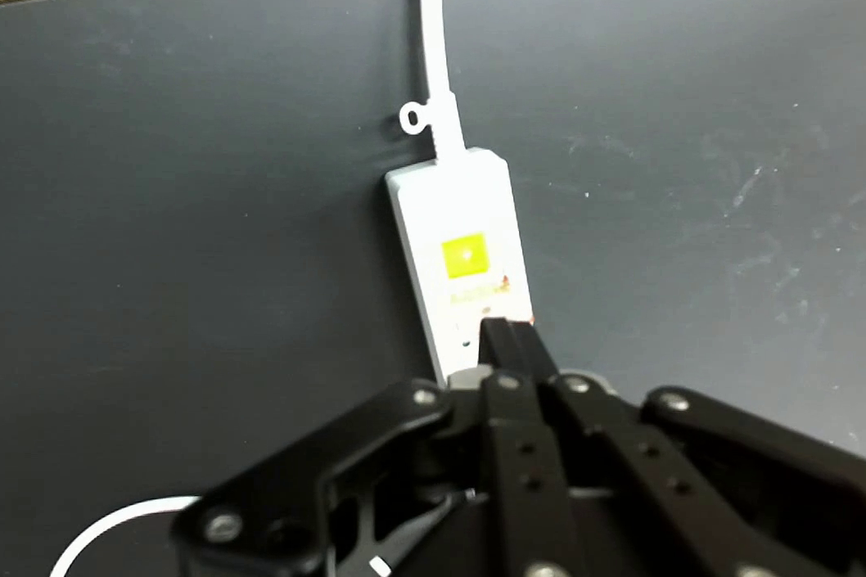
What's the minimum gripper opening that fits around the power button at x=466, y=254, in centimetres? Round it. 2cm
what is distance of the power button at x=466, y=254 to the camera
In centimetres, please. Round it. 27cm
